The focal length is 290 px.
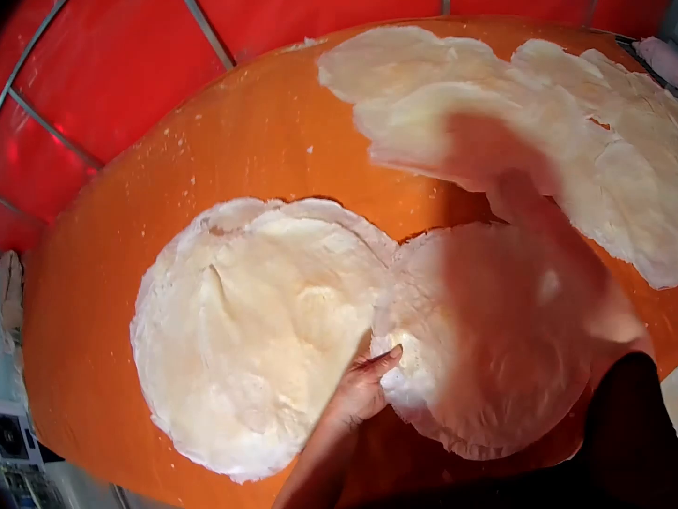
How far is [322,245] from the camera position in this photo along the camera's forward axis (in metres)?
0.476

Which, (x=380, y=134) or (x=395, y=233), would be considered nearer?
(x=395, y=233)

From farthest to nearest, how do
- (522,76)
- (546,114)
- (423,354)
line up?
(522,76) > (546,114) > (423,354)

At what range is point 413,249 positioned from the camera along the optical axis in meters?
0.436

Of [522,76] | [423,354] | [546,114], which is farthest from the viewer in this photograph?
[522,76]

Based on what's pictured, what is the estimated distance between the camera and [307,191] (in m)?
0.543

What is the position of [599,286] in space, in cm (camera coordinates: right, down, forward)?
(30.0, 3.7, 23.1)

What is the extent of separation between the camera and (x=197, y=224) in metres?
0.536

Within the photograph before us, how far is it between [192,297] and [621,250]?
84.4cm

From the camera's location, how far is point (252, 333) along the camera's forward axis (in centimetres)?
43.2

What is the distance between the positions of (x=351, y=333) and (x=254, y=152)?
0.451 meters

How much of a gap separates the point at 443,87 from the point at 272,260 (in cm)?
52.6

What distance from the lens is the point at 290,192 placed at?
0.550 metres

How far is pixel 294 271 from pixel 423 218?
0.238m

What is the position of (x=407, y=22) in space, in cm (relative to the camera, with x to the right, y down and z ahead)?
(19.3, -76.9, 69.9)

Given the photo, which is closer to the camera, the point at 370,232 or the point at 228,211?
the point at 370,232

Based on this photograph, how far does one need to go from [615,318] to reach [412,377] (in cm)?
26.0

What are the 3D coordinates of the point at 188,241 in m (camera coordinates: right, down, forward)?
(-0.299, -0.026, 0.514)

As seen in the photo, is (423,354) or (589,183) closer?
(423,354)

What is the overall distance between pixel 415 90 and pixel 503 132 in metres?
0.223

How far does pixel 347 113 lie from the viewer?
0.601m

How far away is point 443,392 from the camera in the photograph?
309 millimetres

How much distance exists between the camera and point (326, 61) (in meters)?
0.665
